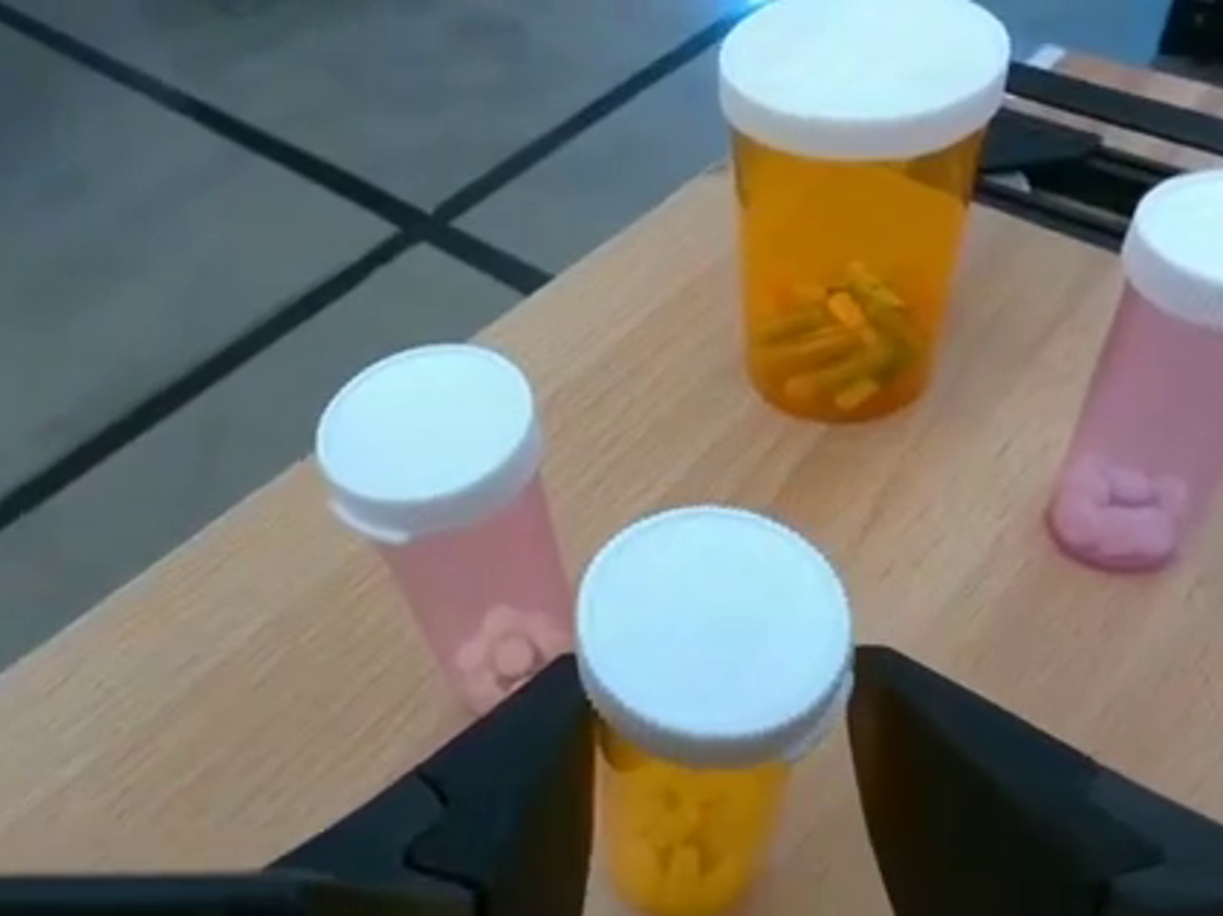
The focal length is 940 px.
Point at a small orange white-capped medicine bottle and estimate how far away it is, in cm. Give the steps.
Location: (712, 611)
Edge pixels: (598, 725), (845, 695)
Span in pixels = sqrt((845 - 598)^2 + (725 - 695)^2) = 249 px
True span ≈ 2.4 cm
Depth = focal length * true span / span in pixels = 940 * 2.4 / 249 = 9.1 cm
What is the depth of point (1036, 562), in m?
0.160
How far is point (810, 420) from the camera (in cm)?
18.5
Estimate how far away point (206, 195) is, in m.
2.098
